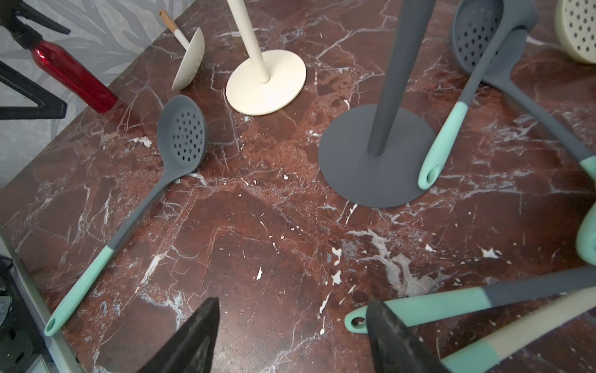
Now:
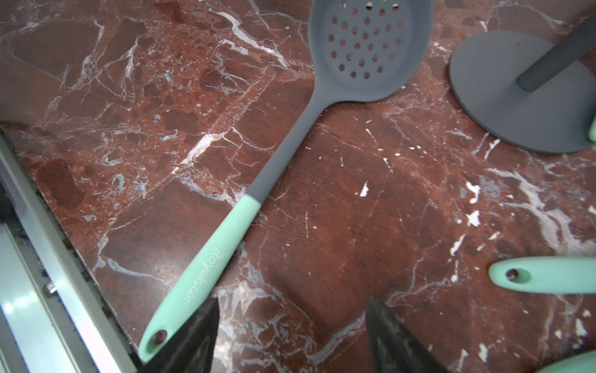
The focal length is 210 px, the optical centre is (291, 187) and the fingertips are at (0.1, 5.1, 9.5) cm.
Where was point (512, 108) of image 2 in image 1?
[364, 175]
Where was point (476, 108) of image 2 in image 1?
[337, 183]
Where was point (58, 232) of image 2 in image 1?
[71, 353]
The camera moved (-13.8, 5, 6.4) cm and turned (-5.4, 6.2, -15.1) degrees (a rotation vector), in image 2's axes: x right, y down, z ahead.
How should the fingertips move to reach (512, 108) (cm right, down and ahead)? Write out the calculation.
Match in image 1: (364, 175)
Lens distortion: small
Without the rotation = (364, 175) rotated by (5.4, -6.2, 15.1) degrees = (343, 172)
Disparity in x = 343 - 512 = -169 px
Pixels from centre = 343 - 291 = 52 px
Depth = (focal length * move right - pixels from centre * move ahead) / disparity = (210 * (-13.8) - 52 * 6.4) / (-169) = (-2898 - 332.8) / (-169) = -3230.8 / (-169) = 19.1 cm
Right of the camera ≈ 20.2 cm
Down from the camera ≈ -6.8 cm
Offset = (right, down, depth) - fingertips = (20.2, -6.8, 19.1) - (0.1, 5.1, 9.5) = (20.1, -11.9, 9.6) cm
Would the fingertips close on that exact spot? no
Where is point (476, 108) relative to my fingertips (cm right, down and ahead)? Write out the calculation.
Match in image 1: (337, 183)
Lens distortion: small
Without the rotation = (337, 183) rotated by (5.4, -6.2, 15.1) degrees = (316, 173)
Disparity in x = 316 - 476 = -160 px
Pixels from centre = 316 - 291 = 25 px
Depth = (focal length * move right - pixels from centre * move ahead) / disparity = (210 * (-13.8) - 25 * 6.4) / (-160) = (-2898 - 160) / (-160) = -3058 / (-160) = 19.1 cm
Right of the camera ≈ 17.0 cm
Down from the camera ≈ -6.7 cm
Offset = (right, down, depth) - fingertips = (17.0, -6.7, 19.1) - (0.1, 5.1, 9.5) = (16.9, -11.8, 9.6) cm
Would the fingertips close on that exact spot? no
